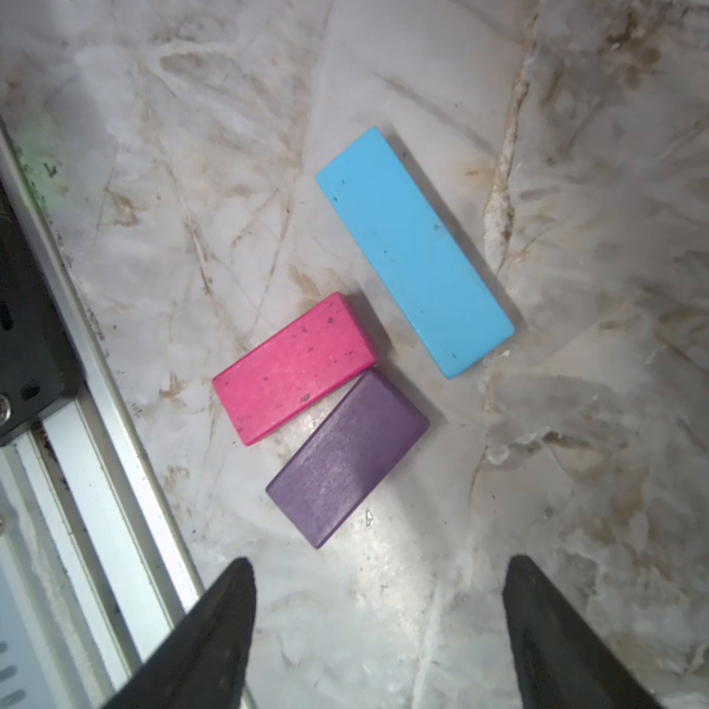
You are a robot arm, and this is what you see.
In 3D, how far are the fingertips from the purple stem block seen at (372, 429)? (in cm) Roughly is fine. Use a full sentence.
The distance separating the purple stem block seen at (372, 429) from the fingertips is 5 cm.
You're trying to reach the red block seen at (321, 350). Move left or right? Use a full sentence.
The lateral correction needed for the red block seen at (321, 350) is to the left.
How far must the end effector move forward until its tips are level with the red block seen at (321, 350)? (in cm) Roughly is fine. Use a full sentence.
The fingertips would draw even with the red block seen at (321, 350) after a forward move of 7 cm.
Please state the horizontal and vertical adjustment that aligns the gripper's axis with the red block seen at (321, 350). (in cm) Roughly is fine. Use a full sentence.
The alignment correction needed for the red block seen at (321, 350) in the gripper's frame is 2 cm left and 2 cm up.
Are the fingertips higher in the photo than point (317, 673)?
Yes.
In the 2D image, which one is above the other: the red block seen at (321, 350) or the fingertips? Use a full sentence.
The red block seen at (321, 350) appears above the fingertips in the 2D image.
